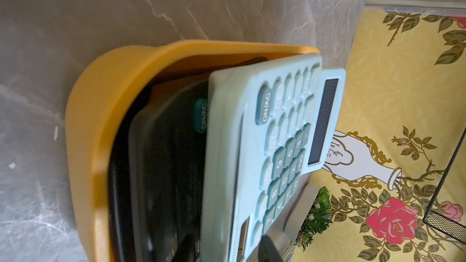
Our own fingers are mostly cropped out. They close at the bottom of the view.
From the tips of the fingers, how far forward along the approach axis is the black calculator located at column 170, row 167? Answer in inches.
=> 0.6 in.
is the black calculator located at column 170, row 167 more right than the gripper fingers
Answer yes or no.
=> No.
